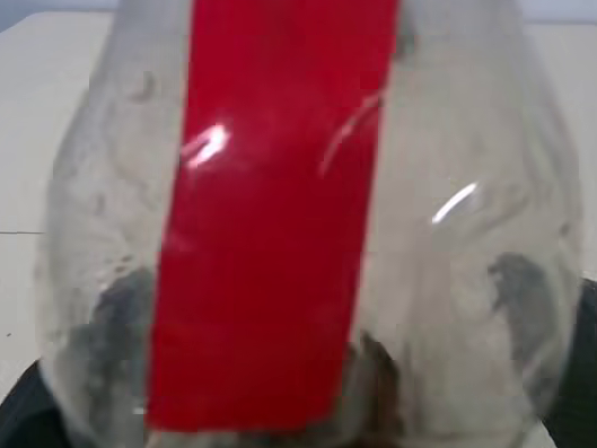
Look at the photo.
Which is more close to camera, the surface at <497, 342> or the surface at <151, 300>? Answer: The surface at <151, 300> is the nearer one.
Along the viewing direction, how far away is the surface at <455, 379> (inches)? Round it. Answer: Maybe 4 in.
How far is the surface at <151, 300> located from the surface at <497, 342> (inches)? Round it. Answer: Straight line: 4 in.
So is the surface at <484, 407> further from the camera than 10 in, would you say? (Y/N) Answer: N.
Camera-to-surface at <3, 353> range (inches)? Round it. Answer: I'd estimate 6 in.
